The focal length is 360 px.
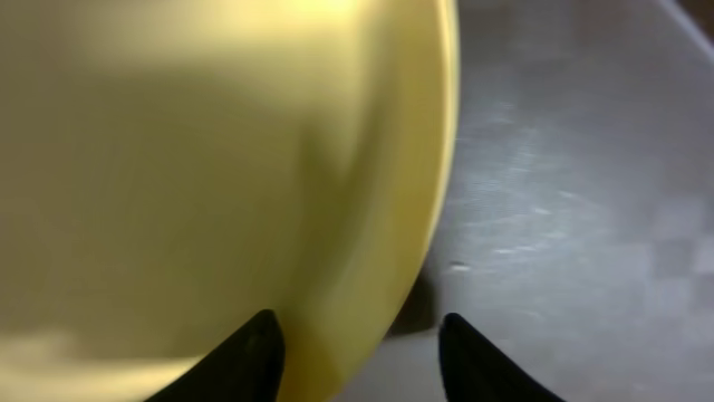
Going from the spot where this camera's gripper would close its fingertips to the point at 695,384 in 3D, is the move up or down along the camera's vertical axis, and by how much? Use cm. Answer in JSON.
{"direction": "down", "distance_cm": 2.4}

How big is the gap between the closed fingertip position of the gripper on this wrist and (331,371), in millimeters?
16

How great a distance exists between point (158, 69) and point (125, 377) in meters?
0.085

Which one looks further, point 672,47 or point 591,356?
point 591,356

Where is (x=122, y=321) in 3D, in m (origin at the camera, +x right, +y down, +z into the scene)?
(-0.065, 0.032, 0.098)

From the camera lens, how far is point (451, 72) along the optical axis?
80 mm

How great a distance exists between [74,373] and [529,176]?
5.29 inches

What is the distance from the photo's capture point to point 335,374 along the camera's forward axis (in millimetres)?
101

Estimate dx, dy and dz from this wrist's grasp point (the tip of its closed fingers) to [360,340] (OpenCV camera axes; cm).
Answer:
(0.1, 0.4, 0.4)

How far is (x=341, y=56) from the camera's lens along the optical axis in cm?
7.9

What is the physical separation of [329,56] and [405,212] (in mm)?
40

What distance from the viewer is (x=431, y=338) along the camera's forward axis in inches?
4.12

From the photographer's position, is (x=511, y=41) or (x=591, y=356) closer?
(x=511, y=41)

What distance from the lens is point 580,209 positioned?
0.306 feet

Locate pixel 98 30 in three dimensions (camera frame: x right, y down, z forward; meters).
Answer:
(-0.056, -0.037, 0.077)

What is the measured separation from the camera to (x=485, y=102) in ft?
0.275

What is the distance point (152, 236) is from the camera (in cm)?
9.1

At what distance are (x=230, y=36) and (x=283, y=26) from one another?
0.039 feet

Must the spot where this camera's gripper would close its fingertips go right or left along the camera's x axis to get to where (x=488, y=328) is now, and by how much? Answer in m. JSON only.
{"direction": "right", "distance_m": 0.038}

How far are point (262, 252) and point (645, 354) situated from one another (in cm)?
11.8

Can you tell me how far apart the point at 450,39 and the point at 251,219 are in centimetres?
6.2

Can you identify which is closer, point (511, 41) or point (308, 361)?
point (511, 41)

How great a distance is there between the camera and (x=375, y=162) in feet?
0.283

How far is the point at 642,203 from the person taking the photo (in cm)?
9.3

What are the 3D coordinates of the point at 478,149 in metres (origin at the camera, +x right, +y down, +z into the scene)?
(0.028, -0.013, 0.087)
